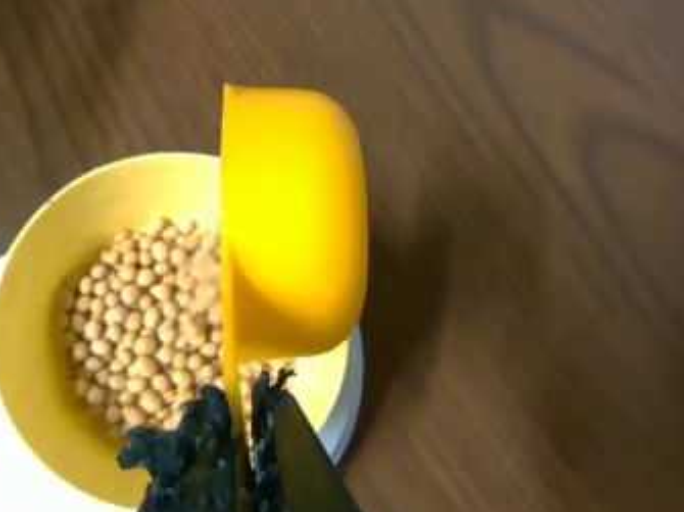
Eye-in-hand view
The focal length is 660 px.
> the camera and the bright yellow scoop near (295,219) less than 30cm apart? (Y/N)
Y.
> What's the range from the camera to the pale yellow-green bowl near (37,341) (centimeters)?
22.4cm.
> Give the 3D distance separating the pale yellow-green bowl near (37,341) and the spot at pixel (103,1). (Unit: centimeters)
20.1cm.
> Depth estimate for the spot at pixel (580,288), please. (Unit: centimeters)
32.9cm.
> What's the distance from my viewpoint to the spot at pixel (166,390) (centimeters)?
23.7cm.
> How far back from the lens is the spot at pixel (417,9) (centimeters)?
35.8cm.
